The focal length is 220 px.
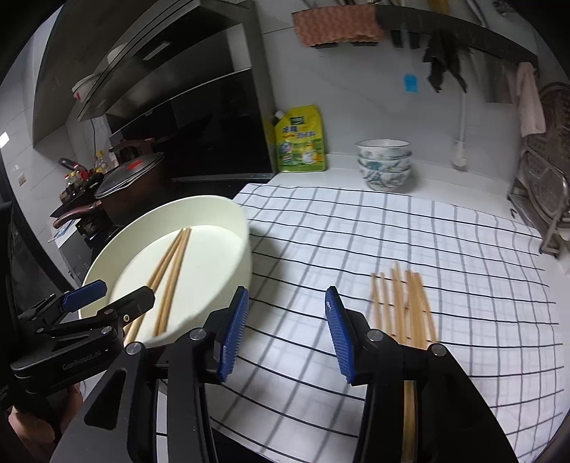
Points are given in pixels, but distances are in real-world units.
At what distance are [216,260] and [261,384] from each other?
185 millimetres

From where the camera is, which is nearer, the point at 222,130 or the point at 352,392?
the point at 352,392

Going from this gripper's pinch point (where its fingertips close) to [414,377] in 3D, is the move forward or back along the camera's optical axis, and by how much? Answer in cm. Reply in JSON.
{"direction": "back", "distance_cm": 7.0}

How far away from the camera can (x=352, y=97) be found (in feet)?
1.367

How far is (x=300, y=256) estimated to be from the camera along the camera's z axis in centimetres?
32.2

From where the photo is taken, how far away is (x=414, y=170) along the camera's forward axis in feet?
1.498

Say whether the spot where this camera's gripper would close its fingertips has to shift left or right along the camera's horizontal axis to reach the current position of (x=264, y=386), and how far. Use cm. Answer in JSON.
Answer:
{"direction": "left", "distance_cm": 2.4}

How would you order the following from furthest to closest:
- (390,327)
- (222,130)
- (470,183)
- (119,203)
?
(222,130) > (470,183) > (119,203) > (390,327)

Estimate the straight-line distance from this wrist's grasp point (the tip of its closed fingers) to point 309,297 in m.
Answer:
0.143

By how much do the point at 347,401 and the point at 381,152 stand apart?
0.391 metres

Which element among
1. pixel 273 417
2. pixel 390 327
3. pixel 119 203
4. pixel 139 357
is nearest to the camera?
pixel 139 357

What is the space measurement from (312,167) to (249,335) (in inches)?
17.47

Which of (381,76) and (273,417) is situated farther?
(381,76)

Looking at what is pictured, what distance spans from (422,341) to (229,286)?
0.214 m

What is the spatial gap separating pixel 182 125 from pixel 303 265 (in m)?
0.576

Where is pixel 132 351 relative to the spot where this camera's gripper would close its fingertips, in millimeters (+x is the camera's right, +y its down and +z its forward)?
(-59, 4, -70)

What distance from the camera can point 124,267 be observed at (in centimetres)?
32.9

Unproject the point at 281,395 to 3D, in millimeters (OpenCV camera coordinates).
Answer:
(-5, 149, 177)

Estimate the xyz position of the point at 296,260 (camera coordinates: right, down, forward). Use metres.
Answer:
(0.015, 0.025, 0.319)

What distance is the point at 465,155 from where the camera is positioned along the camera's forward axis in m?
0.362

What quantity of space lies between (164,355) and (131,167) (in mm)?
438

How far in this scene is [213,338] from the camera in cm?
7.7

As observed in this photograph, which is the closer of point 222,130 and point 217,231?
point 217,231

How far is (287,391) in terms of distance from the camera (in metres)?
0.180

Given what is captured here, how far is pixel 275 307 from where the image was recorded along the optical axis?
0.262 meters

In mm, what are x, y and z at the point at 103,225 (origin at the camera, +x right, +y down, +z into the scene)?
(-672, -63, 591)

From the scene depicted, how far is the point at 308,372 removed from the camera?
19.4 cm
